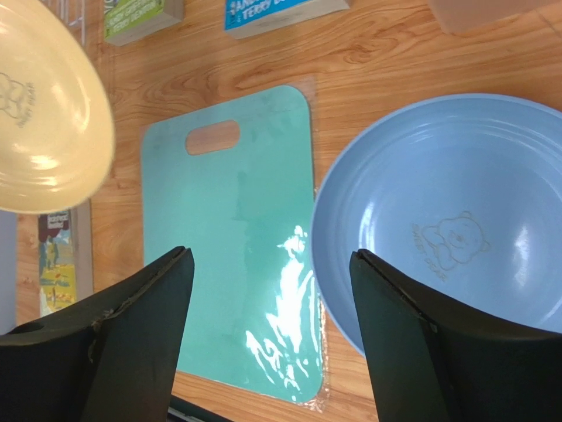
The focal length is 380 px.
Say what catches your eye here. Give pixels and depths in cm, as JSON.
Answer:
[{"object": "teal cutting board", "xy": [235, 237], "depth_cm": 39.9}]

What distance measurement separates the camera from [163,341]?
10.9 centimetres

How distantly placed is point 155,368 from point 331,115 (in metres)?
0.279

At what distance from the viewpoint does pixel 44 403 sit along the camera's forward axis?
5.8cm

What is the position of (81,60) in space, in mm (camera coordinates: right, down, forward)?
(-138, -104, 254)

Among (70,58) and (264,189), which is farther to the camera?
(264,189)

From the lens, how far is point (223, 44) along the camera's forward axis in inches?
16.12

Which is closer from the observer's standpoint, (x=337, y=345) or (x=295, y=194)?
(x=337, y=345)

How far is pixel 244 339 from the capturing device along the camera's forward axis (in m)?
0.391

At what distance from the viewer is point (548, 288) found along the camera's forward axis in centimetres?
23.9

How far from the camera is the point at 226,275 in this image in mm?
406

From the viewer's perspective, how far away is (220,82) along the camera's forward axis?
41.1cm

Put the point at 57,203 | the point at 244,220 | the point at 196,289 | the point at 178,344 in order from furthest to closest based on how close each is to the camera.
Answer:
the point at 196,289, the point at 244,220, the point at 57,203, the point at 178,344

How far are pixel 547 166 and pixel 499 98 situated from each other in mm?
53

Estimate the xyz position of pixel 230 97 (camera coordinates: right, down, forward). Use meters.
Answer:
(-0.055, -0.122, 0.404)

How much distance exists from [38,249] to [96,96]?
0.511 m

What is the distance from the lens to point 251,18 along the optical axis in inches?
14.05

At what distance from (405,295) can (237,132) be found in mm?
331
